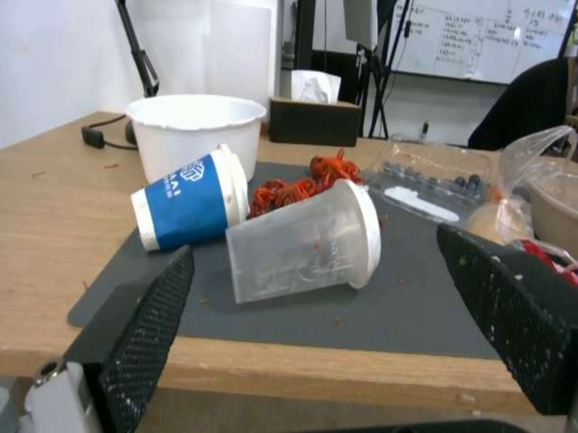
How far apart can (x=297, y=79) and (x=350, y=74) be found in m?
1.95

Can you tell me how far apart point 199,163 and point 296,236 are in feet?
0.49

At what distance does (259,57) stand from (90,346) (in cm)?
73.8

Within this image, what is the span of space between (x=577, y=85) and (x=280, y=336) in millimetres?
1979

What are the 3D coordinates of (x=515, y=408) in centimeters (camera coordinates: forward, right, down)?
(24.1, 19.0, 11.9)

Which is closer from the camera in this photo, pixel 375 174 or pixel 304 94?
pixel 375 174

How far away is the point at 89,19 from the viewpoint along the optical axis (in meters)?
0.74

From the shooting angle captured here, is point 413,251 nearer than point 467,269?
No

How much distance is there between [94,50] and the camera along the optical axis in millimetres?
769

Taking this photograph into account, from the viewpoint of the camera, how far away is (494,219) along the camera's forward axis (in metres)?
0.37

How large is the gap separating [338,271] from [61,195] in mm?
436

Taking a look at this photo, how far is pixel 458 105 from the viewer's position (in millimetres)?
2646

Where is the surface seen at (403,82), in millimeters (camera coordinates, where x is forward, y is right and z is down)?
(2578, 1026, -906)

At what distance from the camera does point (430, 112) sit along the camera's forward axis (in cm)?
267.2

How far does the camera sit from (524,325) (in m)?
0.08

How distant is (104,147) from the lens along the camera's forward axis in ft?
2.01

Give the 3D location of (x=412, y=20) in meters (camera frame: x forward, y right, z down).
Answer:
(2.269, 0.972, -1.168)

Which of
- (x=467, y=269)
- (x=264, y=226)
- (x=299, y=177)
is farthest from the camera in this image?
(x=299, y=177)

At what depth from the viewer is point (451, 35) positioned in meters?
2.30

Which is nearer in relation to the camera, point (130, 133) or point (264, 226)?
point (264, 226)

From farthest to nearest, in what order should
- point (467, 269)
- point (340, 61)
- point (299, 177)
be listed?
point (340, 61) > point (299, 177) > point (467, 269)

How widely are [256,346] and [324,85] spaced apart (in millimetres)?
612

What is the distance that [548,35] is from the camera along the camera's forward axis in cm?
231.4
